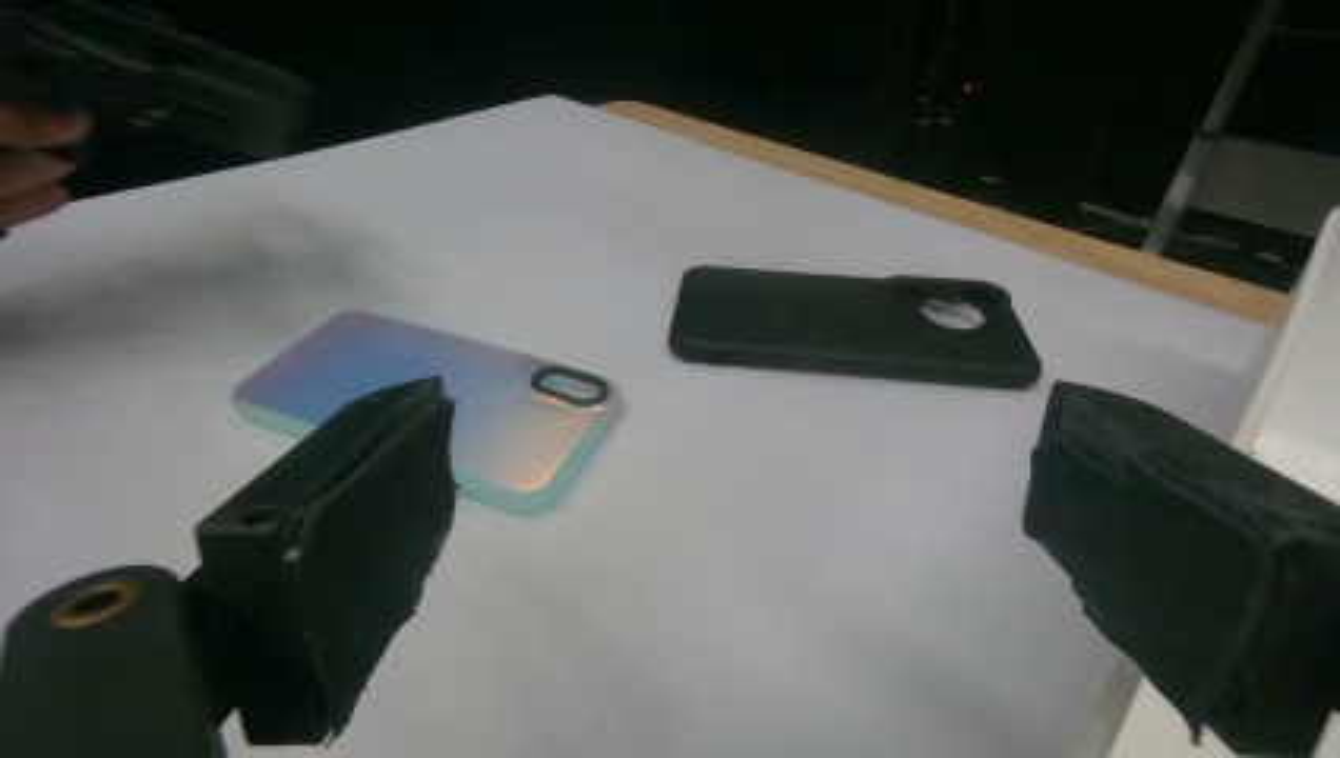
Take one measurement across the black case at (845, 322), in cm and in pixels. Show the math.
Real size: about 16.0 cm
Edges: (676, 309), (1026, 337)
Size in pixels = sqrt((1026 - 676)^2 + (337 - 309)^2) = 351 px
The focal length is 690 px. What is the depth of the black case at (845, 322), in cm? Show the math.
Distance from the camera = focal length * real size / size in pixels = 690 * 16.0 / 351 = 31.5 cm
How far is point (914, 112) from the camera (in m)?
1.683
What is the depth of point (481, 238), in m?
0.412
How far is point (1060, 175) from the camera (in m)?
1.625
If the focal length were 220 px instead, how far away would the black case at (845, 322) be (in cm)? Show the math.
Distance from the camera = focal length * real size / size in pixels = 220 * 16.0 / 351 = 10.0 cm
